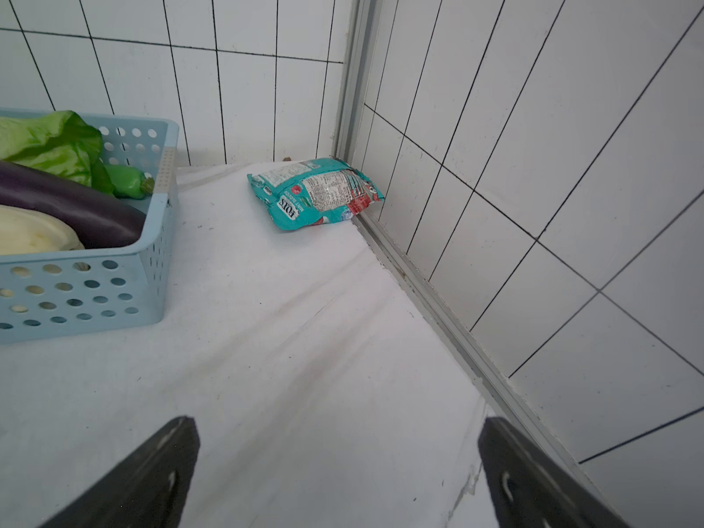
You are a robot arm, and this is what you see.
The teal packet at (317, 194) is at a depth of 15 in.
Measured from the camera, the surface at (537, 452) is 3 in away.
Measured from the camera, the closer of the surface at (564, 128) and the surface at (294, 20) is the surface at (564, 128).
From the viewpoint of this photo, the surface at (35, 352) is 8 in away.
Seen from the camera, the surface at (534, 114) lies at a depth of 11 in.
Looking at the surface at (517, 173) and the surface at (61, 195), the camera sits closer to the surface at (61, 195).
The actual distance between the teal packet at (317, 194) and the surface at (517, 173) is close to 9 in.
